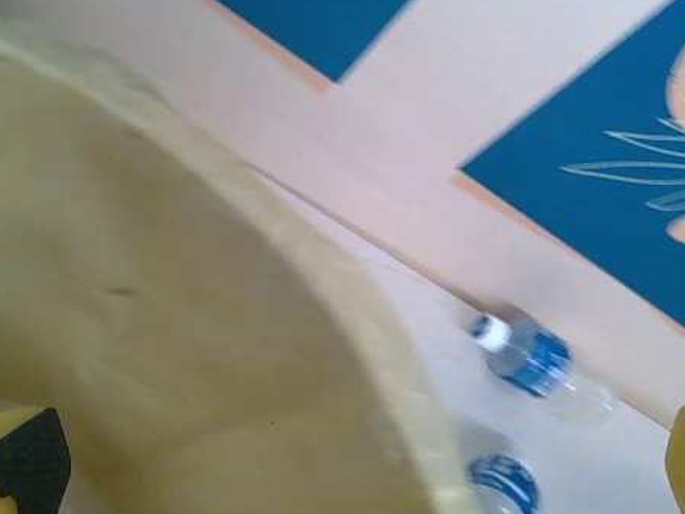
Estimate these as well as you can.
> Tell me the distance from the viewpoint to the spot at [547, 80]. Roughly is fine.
~42 cm
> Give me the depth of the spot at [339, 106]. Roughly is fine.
~48 cm
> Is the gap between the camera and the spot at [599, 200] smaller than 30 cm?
No
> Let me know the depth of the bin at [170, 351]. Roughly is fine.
~17 cm
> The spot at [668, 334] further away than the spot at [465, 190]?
Yes
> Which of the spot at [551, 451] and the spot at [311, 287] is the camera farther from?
The spot at [551, 451]
